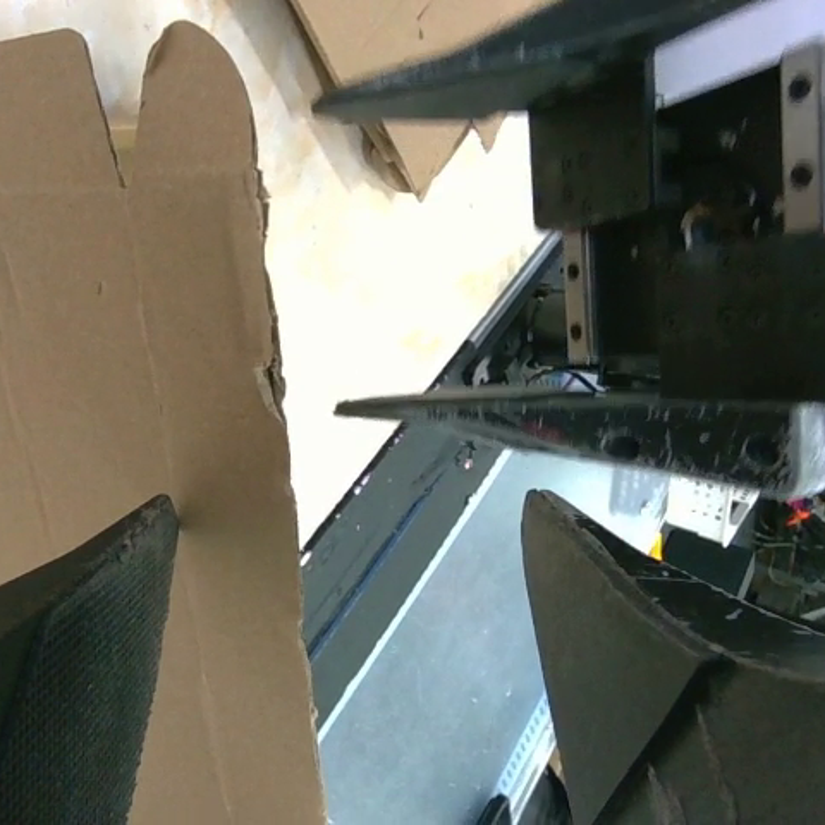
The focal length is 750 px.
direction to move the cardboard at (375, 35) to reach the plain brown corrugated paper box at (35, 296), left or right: left
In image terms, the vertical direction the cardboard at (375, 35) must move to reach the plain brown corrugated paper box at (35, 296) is down.
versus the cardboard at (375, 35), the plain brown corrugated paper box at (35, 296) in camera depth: closer
